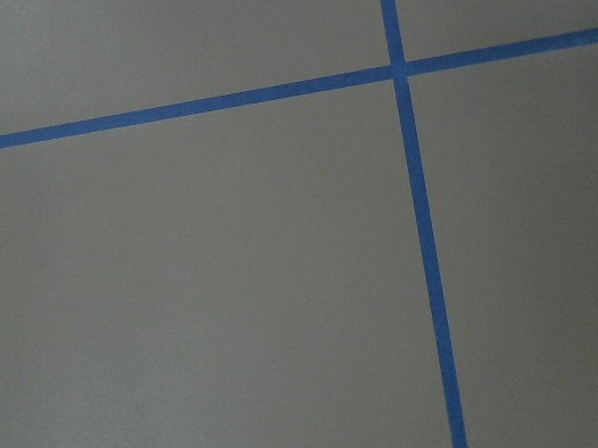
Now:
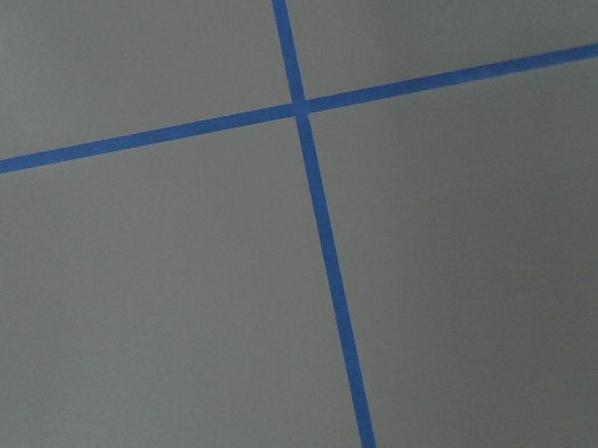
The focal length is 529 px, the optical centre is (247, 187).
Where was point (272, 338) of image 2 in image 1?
[359, 306]
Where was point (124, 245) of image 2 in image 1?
[213, 205]
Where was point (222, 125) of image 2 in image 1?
[315, 87]
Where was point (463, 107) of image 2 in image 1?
[577, 72]
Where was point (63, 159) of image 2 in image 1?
[155, 119]
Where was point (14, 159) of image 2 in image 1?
[108, 118]
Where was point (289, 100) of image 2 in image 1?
[387, 62]
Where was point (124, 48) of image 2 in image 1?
[218, 7]
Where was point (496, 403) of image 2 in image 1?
[596, 386]
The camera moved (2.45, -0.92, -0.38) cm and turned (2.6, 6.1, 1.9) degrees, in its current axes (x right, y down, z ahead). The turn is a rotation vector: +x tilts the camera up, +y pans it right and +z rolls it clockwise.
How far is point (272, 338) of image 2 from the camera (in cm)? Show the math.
In image 1: (359, 306)
Lens distortion: small
Without the rotation = (359, 306) rotated by (-2.6, -6.1, -1.9) degrees = (306, 326)
Parallax in x = 306 − 272 = 34 px
Pixels from centre = 306 − 247 = 59 px
Depth = (focal length × move right − pixels from centre × move ahead) / parallax = (529 × 2.45 − 59 × (-0.38)) / 34 = (1296.05 − (-22.42)) / 34 = 1318.47 / 34 = 38.8 cm
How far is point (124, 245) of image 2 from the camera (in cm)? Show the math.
In image 1: (213, 205)
Lens distortion: small
Without the rotation = (213, 205) rotated by (-2.6, -6.1, -1.9) degrees = (157, 232)
Parallax in x = 157 − 124 = 33 px
Pixels from centre = 157 − 247 = -90 px
Depth = (focal length × move right − pixels from centre × move ahead) / parallax = (529 × 2.45 − (-90) × (-0.38)) / 33 = (1296.05 − 34.2) / 33 = 1261.85 / 33 = 38.2 cm
